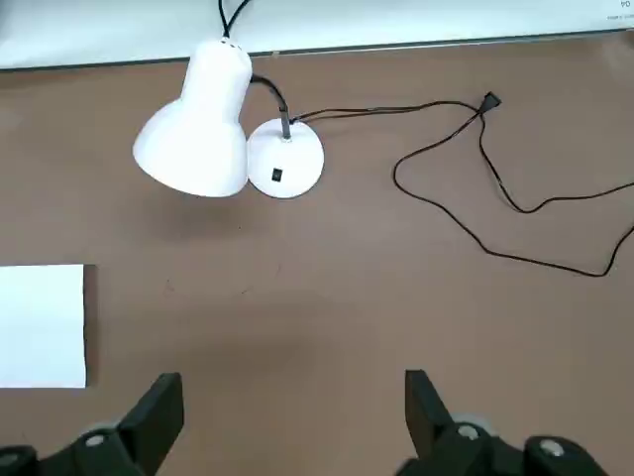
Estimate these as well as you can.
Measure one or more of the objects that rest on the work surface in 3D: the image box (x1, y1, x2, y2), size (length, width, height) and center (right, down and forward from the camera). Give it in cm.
white desk lamp: [133, 38, 324, 198], [20.1, 12.7, 35.9], [-7.4, -12.1, 49.8] cm

